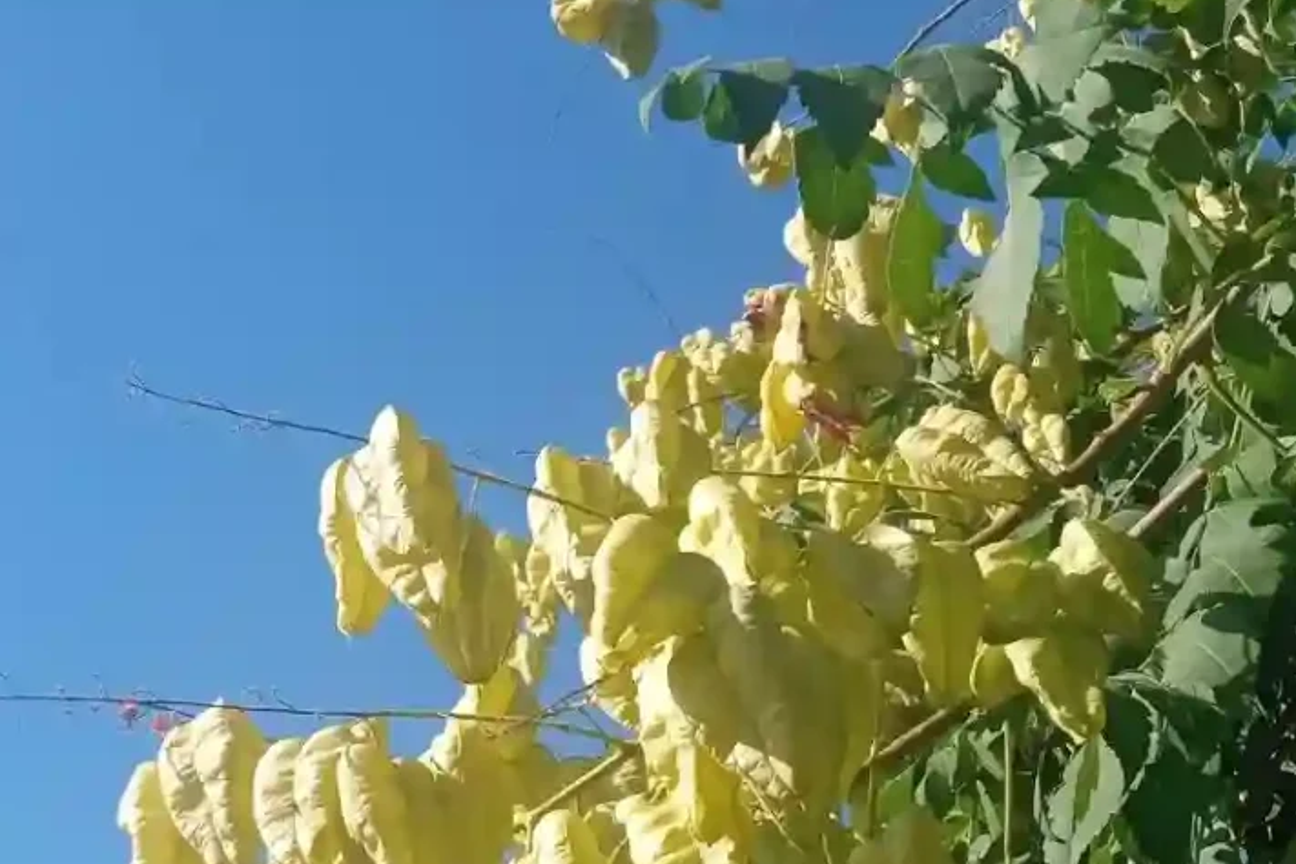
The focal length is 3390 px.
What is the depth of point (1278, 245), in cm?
92.6
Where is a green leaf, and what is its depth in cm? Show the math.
Position in the image: (1012, 268)
Opposite edges: (999, 354), (1028, 157)
Size in pixels = √((1028 - 999)² + (354 - 157)²) = 199 px
Actual size ≈ 5.1 cm
Distance = focal length · actual size / size in pixels = 3390 · 5.1 / 199 = 86.9 cm
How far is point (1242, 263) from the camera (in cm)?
94.8
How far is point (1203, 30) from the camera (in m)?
0.951
